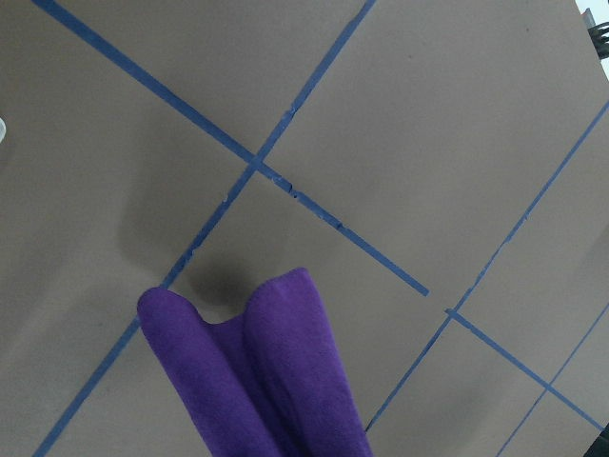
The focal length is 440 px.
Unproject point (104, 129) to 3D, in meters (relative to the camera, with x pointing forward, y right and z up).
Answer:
(0.351, -0.159, 0.080)

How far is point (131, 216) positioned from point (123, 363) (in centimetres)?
15.0

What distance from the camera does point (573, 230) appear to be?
0.72m

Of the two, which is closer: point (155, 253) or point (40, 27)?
point (40, 27)

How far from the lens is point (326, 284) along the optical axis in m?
0.52

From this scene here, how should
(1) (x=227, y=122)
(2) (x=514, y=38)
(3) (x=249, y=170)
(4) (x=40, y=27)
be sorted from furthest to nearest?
(2) (x=514, y=38), (3) (x=249, y=170), (1) (x=227, y=122), (4) (x=40, y=27)

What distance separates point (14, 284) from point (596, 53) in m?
0.74

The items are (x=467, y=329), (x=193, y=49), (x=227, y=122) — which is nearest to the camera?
(x=193, y=49)

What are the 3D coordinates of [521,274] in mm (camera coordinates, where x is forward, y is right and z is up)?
(696, 341, -69)

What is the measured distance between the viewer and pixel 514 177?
0.61 meters

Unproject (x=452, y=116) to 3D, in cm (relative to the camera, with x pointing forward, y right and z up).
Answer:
(51.7, 17.2, 13.4)

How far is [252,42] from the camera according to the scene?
38.2 centimetres

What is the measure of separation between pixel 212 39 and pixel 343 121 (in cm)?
15.0

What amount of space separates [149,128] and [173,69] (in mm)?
51

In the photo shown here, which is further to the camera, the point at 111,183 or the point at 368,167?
the point at 368,167

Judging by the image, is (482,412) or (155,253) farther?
(482,412)

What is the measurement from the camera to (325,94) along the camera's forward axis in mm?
432

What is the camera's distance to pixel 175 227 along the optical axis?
40.7cm

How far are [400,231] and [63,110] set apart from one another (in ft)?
1.23

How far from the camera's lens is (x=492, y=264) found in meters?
0.65

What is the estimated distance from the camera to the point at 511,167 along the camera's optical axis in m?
0.60

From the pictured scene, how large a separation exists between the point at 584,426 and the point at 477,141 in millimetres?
885

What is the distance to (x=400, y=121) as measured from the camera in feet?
1.59
